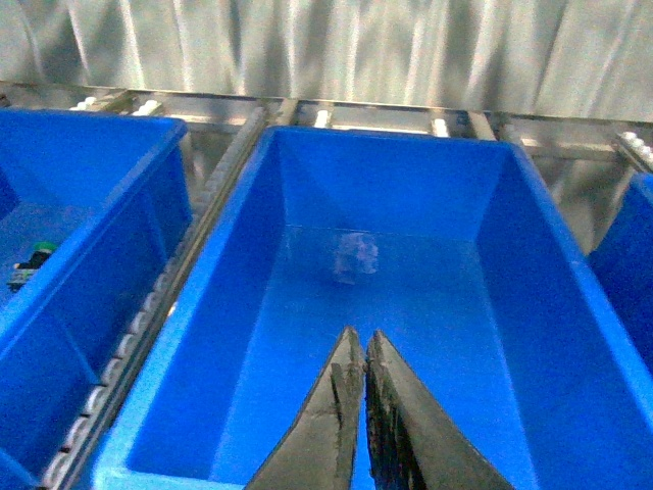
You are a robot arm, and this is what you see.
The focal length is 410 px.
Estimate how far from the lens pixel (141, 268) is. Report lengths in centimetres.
Its depth is about 53.5 centimetres.
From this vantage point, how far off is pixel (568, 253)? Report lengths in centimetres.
It's 40.3 centimetres away.
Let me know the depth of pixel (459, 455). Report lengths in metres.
Maybe 0.063 metres.
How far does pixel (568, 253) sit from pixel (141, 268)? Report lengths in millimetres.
Close to 503 millimetres.
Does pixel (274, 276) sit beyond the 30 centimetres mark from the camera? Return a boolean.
True
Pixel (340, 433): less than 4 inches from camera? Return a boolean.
True
